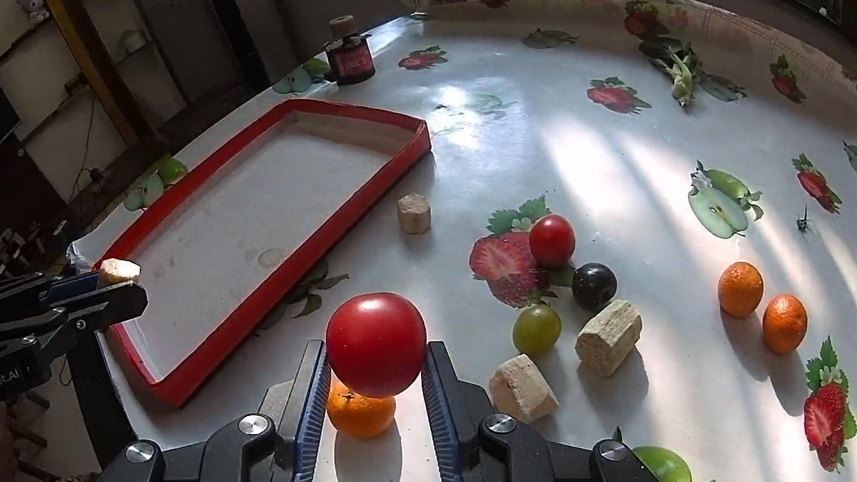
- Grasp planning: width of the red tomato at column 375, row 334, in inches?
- about 1.2 in
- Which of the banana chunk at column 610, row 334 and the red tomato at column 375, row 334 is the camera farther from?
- the banana chunk
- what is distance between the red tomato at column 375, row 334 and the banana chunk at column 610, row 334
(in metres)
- about 0.131 m
